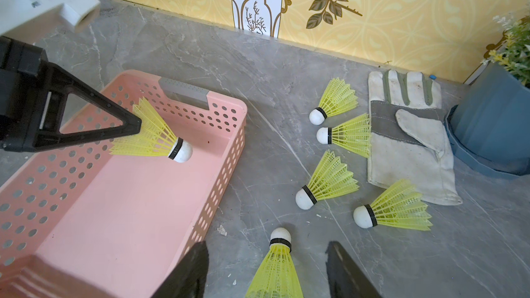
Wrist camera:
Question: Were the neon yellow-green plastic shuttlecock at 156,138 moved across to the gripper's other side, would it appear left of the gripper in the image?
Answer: No.

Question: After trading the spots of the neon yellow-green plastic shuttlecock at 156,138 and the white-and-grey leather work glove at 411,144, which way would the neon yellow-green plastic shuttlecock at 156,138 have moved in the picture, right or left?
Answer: Right.

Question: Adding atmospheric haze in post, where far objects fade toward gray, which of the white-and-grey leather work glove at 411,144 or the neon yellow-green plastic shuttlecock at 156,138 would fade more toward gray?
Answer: The white-and-grey leather work glove.

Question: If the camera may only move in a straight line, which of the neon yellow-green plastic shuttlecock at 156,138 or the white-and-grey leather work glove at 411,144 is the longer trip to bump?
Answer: The white-and-grey leather work glove.

